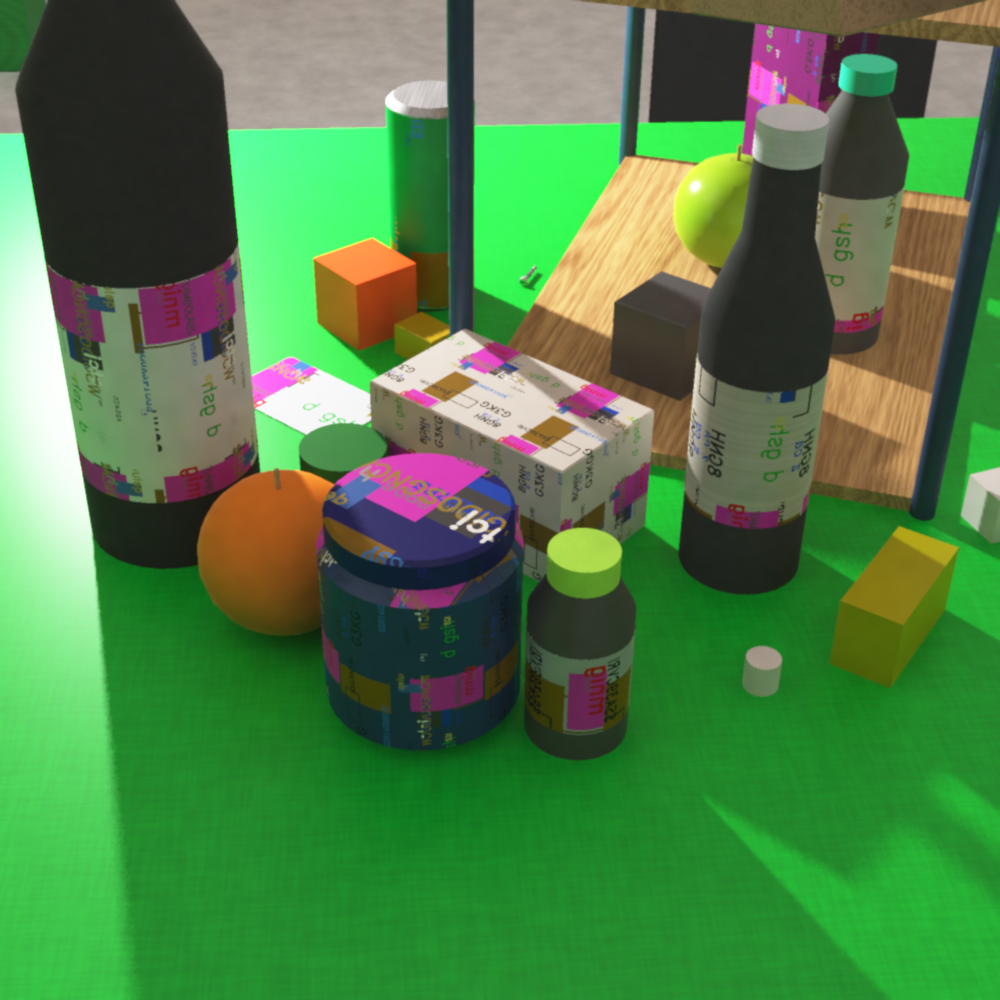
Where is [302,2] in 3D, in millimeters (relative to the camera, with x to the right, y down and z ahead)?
(-481, -1210, 3827)

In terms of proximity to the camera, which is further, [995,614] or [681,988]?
[995,614]

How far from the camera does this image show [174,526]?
2.503 ft

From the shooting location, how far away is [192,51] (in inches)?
26.06

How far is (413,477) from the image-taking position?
662 millimetres

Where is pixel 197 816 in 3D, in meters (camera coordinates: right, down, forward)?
(-0.124, 0.129, 0.643)

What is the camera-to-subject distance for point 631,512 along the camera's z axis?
79.3cm

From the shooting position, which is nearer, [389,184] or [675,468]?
[675,468]

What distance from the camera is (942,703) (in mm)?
703

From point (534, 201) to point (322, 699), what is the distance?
53.7 centimetres

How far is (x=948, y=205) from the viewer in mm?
1113

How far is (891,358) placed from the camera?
937 millimetres

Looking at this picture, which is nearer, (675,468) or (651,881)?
(651,881)

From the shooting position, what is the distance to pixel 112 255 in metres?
0.678

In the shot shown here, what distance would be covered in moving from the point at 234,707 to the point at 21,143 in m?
0.676

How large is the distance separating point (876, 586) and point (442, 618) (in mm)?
211

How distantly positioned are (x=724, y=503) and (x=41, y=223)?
13.16 inches
